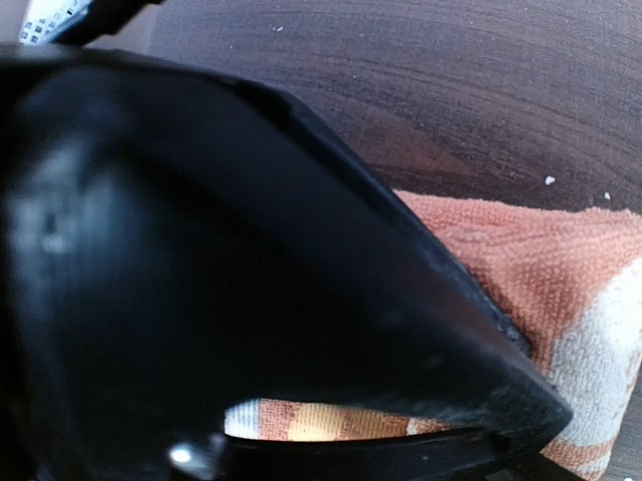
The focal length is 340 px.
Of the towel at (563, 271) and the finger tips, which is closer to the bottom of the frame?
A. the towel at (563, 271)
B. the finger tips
B
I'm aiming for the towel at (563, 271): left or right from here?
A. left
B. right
B
